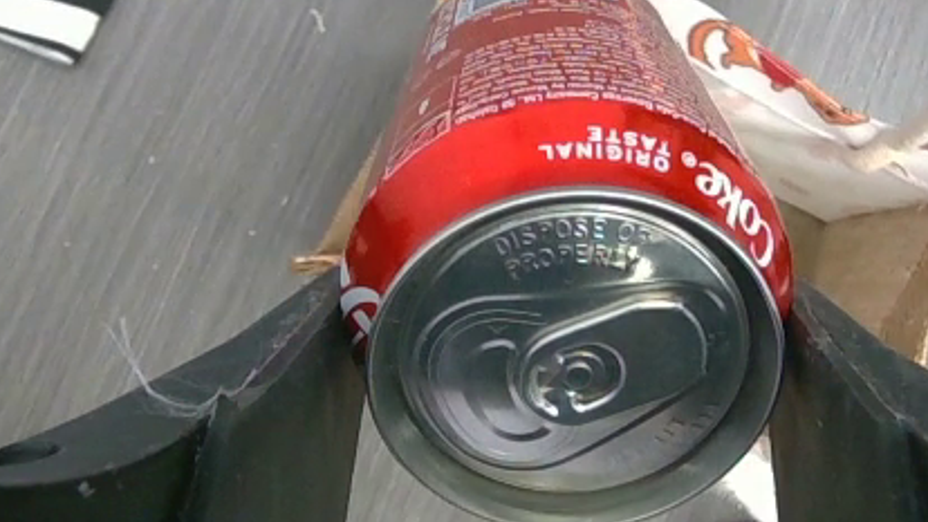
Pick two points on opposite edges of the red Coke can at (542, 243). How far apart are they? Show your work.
Actual size ≈ 5.8 cm
Opposite edges: (374, 181), (784, 332)
Size in the image = √((784 − 374)² + (332 − 181)²) = 437 px
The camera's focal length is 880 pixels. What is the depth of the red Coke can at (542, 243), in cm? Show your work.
Distance = focal length × actual size / size in the image = 880 × 5.8 / 437 = 11.7 cm
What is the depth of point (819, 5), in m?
0.461
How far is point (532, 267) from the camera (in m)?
0.108
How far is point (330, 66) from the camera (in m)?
0.425
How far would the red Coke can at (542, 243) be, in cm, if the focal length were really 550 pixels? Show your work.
Distance = focal length × actual size / size in the image = 550 × 5.8 / 437 = 7.3 cm
